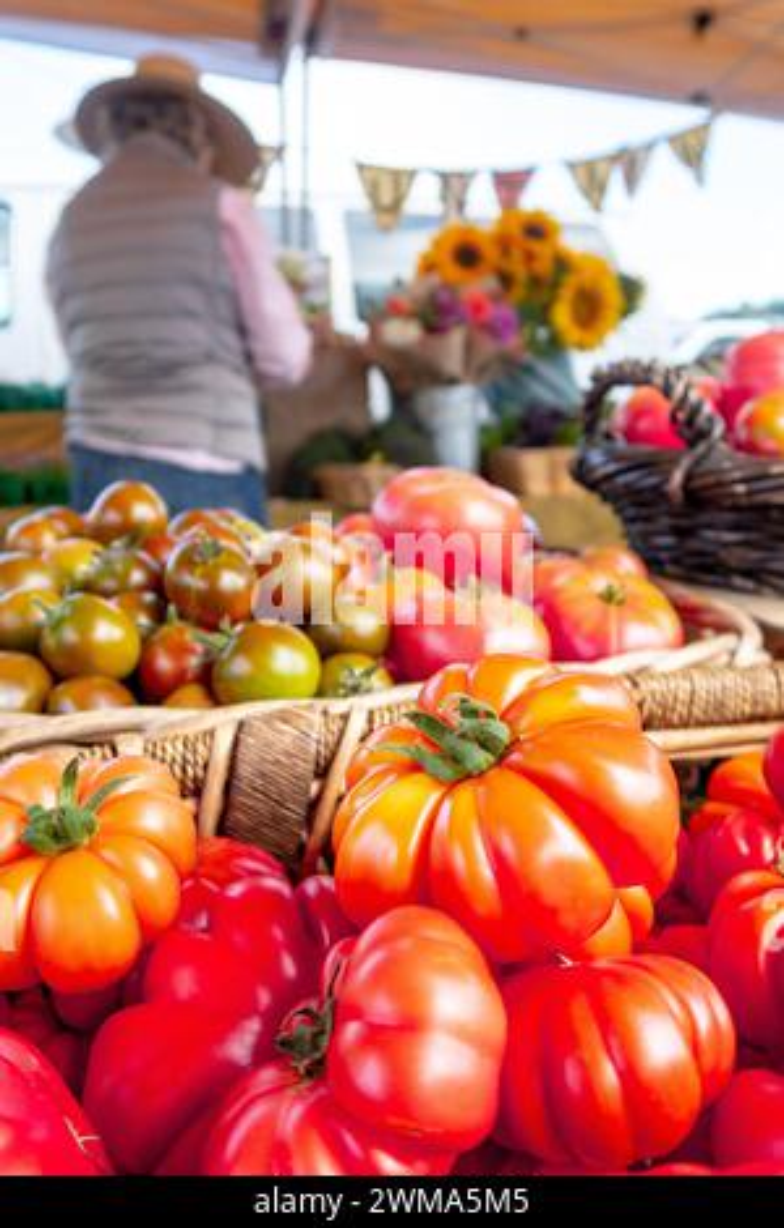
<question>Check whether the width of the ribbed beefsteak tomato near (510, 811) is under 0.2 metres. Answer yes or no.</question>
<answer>Yes</answer>
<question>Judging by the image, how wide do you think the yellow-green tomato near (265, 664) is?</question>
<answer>About 0.046 metres</answer>
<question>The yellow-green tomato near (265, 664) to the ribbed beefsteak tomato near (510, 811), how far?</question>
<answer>About 0.178 metres</answer>
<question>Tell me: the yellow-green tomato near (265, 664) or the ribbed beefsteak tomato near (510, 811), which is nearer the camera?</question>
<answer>The ribbed beefsteak tomato</answer>
